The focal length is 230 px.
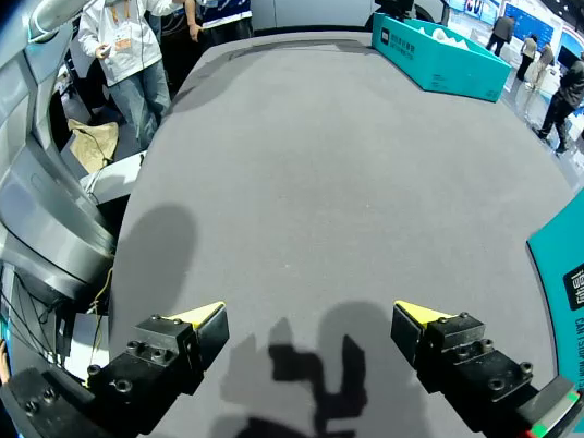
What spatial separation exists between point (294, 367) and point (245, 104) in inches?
17.81

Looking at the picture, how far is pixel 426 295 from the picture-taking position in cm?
20.6

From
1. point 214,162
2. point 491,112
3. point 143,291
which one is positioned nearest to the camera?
point 143,291

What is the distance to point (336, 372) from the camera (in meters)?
0.179

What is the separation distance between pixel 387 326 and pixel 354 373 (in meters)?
0.057

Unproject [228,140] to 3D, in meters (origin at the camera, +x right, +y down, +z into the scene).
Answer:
(-0.109, -0.133, 0.364)

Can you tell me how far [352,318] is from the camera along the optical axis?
20.5 cm

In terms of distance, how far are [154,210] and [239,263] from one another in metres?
0.168

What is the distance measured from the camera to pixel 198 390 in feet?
0.574

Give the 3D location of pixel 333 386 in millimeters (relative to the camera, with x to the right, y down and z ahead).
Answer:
(36, 156, 172)

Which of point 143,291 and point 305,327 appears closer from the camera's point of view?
point 305,327

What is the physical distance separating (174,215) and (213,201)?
0.198 feet

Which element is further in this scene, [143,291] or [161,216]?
[161,216]

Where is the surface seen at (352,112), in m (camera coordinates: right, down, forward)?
(0.106, -0.193, 0.377)

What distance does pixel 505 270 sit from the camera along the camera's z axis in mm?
199

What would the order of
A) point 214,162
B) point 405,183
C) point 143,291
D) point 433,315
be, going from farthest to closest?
point 214,162, point 405,183, point 143,291, point 433,315

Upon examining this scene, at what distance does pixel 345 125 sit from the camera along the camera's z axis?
357 mm

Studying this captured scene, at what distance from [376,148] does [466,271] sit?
0.716 feet

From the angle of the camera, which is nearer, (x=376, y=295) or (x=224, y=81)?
(x=376, y=295)

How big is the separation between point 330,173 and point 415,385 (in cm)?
27.5

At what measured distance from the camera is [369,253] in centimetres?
23.9

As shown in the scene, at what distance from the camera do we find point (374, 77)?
18.09 inches

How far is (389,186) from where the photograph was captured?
0.929ft
